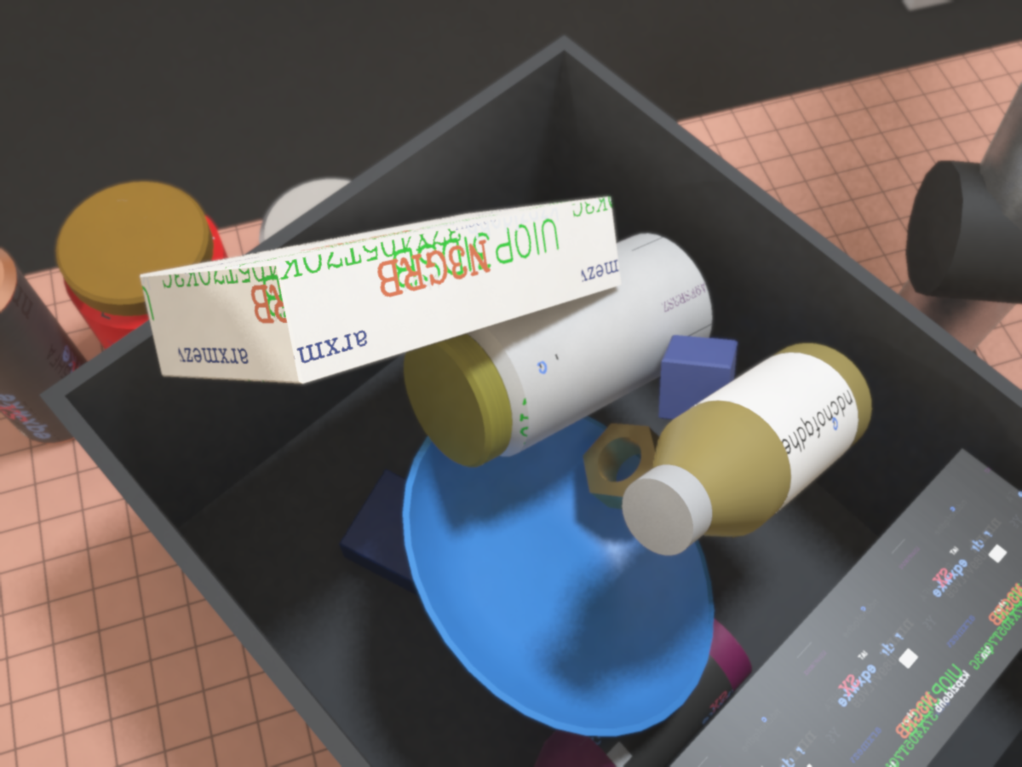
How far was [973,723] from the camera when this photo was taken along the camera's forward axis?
51.2 cm

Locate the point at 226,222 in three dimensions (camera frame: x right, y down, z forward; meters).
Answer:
(-0.410, -0.231, 1.417)

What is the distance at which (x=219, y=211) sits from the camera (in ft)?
4.676

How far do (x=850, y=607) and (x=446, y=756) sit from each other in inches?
8.90

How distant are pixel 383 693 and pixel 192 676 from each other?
0.101m

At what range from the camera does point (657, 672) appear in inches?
18.34

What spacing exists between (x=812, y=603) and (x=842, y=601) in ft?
0.548

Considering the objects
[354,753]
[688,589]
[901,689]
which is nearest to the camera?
[354,753]

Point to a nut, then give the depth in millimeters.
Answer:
[614, 456], 508 millimeters

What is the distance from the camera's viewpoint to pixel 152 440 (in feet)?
1.532

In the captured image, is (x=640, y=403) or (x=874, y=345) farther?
(x=640, y=403)

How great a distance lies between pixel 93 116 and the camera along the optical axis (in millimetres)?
1499

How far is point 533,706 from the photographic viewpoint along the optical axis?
0.419m

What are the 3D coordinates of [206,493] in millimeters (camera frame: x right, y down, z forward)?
(-168, 61, 543)

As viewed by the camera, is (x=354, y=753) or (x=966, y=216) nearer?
(x=354, y=753)

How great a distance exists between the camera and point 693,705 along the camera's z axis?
0.470 metres

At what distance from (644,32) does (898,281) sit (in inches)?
43.23

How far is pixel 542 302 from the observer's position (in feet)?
1.328

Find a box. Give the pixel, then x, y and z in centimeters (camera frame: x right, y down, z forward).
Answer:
[376,291], at (-4.7, -3.2, 33.9)
